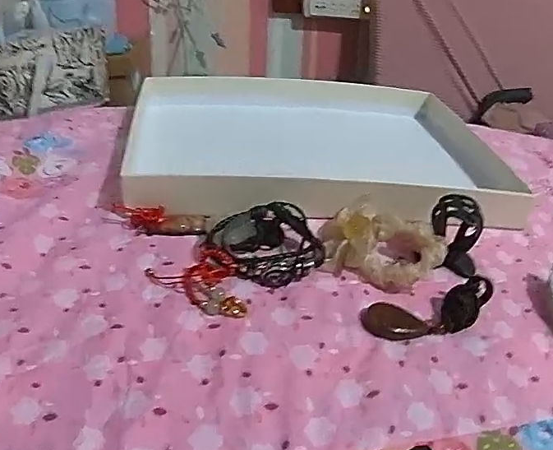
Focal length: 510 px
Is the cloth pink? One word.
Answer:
Yes
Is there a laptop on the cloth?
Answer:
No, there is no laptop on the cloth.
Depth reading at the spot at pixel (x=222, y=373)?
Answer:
I'd estimate 9.4 inches.
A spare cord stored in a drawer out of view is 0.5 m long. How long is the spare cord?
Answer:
The spare cord is 0.5 m long.
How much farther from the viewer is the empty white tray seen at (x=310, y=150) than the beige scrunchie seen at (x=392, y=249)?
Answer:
Roughly 4.8 inches farther from the camera.
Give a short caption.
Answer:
Corded pendants and a beige scrunchie lie in front of an open, shallow box on a pink patterned cloth.
